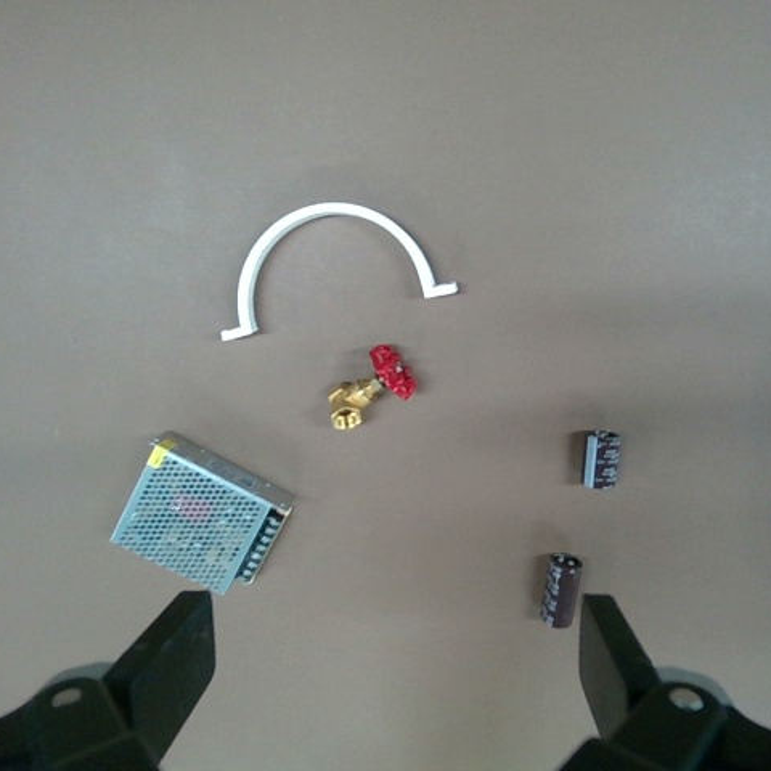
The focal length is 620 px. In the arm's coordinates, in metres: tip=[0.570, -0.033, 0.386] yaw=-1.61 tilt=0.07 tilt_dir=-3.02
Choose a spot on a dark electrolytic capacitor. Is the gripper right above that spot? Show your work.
Dark electrolytic capacitor: at (564, 566)
Spot straight below the gripper: (418, 392)
Offset right in the image ≈ 0.127 m
Offset up in the image ≈ -0.157 m
Image right, in the arm's axes = (cos(yaw), sin(yaw)) = (cos(-1.61), sin(-1.61)) = (-0.039, -0.999)
Image up, in the arm's axes = (-sin(yaw), cos(yaw)) = (0.999, -0.039)
Move = offset right · image right + offset up · image up = 0.127 · (-0.039, -0.999) + (-0.157) · (0.999, -0.039) = (-0.162, -0.121) m
New position = tip + move = (0.570, -0.033) + (-0.162, -0.121) = (0.408, -0.154) m
Distance to move = √((-0.162)² + (-0.121)²) = 0.202 m
Lined up (within 0.02 m)? 0.202 ≥ 0.02, so no
